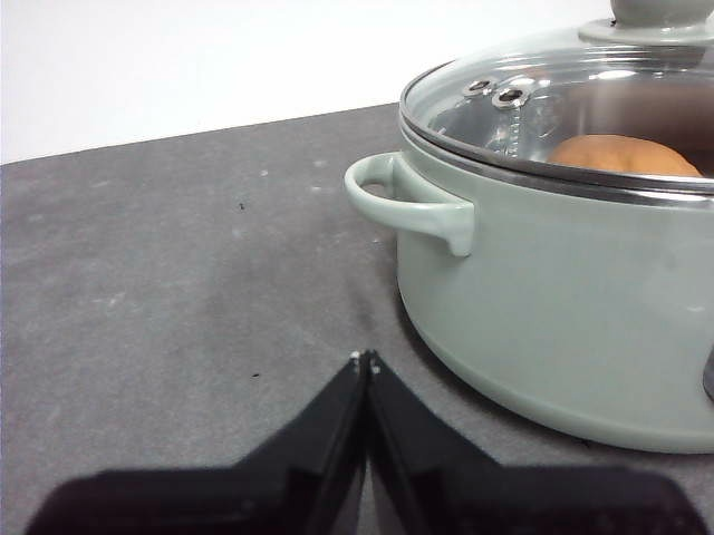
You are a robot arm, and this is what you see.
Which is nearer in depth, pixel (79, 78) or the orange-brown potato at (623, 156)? the orange-brown potato at (623, 156)
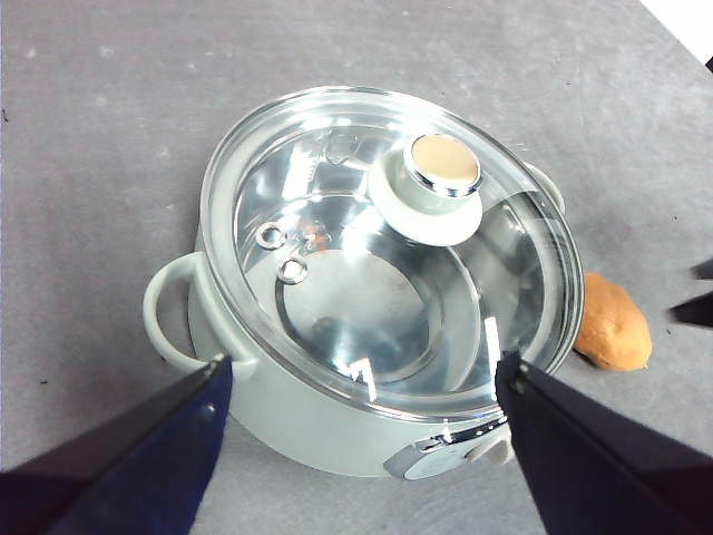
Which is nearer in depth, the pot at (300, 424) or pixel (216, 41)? the pot at (300, 424)
